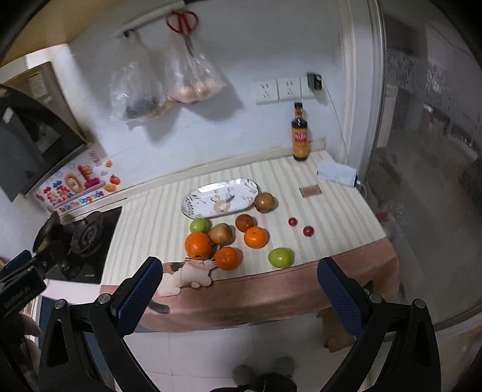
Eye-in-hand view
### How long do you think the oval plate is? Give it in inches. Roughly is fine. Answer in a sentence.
Measured along its longest side, the oval plate is about 11in.

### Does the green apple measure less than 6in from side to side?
yes

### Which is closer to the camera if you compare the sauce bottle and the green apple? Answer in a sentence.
The nearer to the camera, of the sauce bottle and the green apple, is the green apple.

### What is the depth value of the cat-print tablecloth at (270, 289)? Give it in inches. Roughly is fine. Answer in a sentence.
The distance between the camera and the cat-print tablecloth comes out to 17in.

